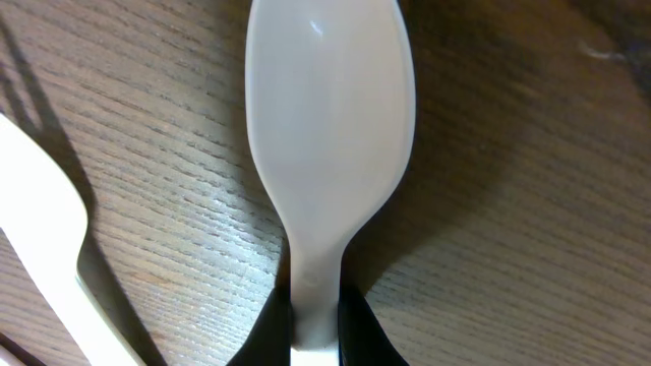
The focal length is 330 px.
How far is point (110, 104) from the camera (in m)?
0.07
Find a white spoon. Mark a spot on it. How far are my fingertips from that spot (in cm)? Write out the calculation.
Where the fingertips would meet: pixel (325, 300), depth ≈ 9.5 cm
White spoon: pixel (331, 93), depth ≈ 6.3 cm
Forward = object depth - fingertip depth = 6.3 - 9.5 = -3.2 cm
Right of the fingertips ≈ 0.1 cm
Down from the fingertips ≈ -5.1 cm
Total distance = sqrt(forward^2 + right^2 + down^2) = sqrt((-3.2)^2 + 0.1^2 + (-5.1)^2) = 6.0 cm
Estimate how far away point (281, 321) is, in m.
0.07
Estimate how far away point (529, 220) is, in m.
0.08
